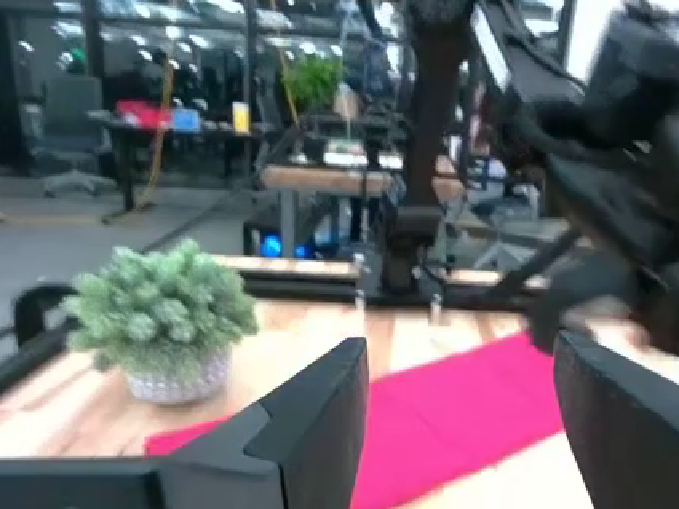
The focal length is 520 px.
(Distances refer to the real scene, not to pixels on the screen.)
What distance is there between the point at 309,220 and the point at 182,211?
228.7cm

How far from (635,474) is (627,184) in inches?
10.87

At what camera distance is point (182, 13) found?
14.081 feet

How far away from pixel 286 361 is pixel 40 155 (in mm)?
4844

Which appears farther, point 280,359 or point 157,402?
point 280,359

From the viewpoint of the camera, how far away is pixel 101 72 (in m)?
4.492

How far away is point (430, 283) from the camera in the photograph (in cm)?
76.3

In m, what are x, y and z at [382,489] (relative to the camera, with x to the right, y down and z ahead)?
(0.033, 0.178, 0.386)

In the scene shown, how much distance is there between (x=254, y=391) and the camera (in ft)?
1.727

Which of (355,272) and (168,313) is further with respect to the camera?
(355,272)

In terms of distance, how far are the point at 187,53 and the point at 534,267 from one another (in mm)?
4272

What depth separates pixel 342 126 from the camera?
2.776 meters

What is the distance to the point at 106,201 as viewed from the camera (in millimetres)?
4663

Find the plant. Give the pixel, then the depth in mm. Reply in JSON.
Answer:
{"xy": [160, 308], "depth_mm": 446}

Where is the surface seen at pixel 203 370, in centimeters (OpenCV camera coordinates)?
(-11.8, 10.4, 47.6)

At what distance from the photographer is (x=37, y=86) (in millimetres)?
4556

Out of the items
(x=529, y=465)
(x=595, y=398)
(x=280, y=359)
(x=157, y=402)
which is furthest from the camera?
(x=280, y=359)

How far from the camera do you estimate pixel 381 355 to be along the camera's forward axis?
602 mm
